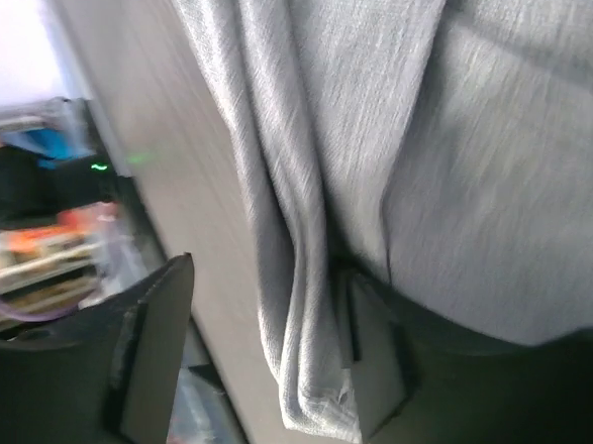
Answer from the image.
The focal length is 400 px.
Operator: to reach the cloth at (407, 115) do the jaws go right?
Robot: yes
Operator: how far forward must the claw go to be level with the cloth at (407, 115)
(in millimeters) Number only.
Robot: 10
